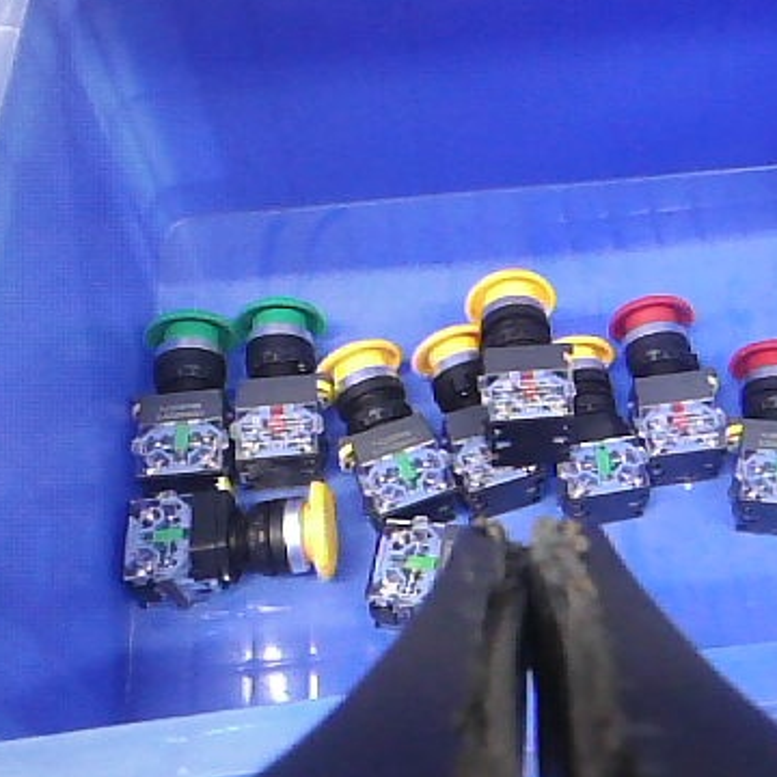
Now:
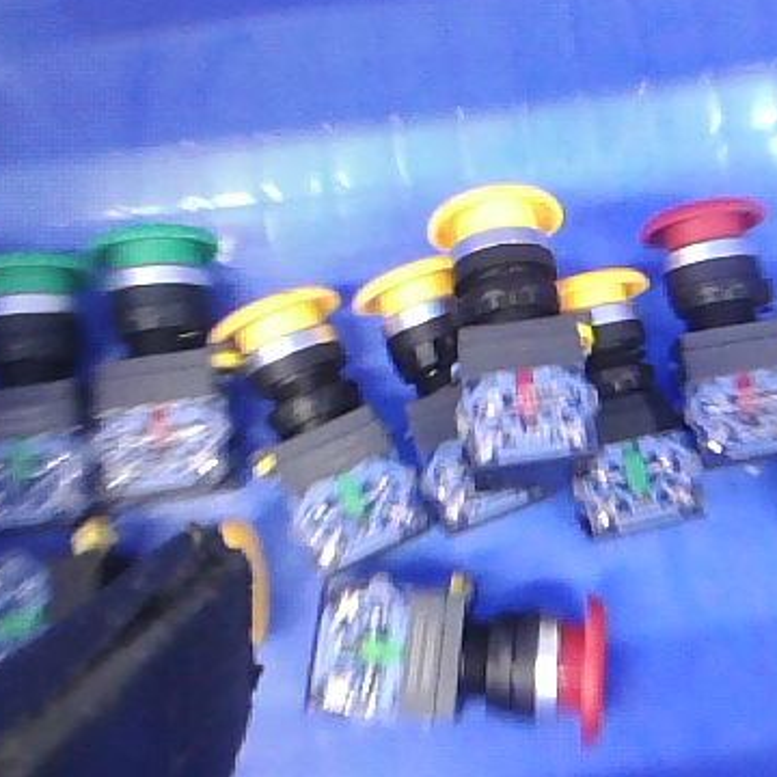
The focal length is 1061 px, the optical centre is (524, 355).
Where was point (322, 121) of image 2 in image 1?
[394, 262]
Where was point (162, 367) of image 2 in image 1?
[281, 384]
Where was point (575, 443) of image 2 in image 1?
[559, 413]
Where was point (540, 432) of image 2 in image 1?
[537, 406]
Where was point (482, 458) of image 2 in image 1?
[497, 418]
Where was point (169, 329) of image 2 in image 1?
[286, 362]
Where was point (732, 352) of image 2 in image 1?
[670, 387]
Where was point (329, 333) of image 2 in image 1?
[394, 371]
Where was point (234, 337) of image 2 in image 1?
[330, 371]
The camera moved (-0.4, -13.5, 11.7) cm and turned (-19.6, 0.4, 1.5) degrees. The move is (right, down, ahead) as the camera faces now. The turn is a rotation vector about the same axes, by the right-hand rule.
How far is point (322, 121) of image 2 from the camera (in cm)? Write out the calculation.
In image 1: (394, 262)
Lens distortion: small
Without the rotation = (394, 262) rotated by (19.6, -0.4, -1.5) degrees = (366, -127)
Parallax in y = -127 - 121 = -248 px
Pixels from centre = -127 - 355 = -482 px
Depth = (focal length × move down - pixels from centre × move ahead) / parallax = (1061 × (-13.5) - (-482) × 11.7) / (-248) = (-14323.5 - (-5639.4)) / (-248) = -8684.1 / (-248) = 35.0 cm
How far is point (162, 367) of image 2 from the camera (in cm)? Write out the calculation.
In image 1: (281, 384)
Lens distortion: small
Without the rotation = (281, 384) rotated by (19.6, -0.4, -1.5) degrees = (257, 16)
Parallax in y = 16 - 367 = -351 px
Pixels from centre = 16 - 355 = -339 px
Depth = (focal length × move down - pixels from centre × move ahead) / parallax = (1061 × (-13.5) - (-339) × 11.7) / (-351) = (-14323.5 - (-3966.3)) / (-351) = -10357.2 / (-351) = 29.5 cm
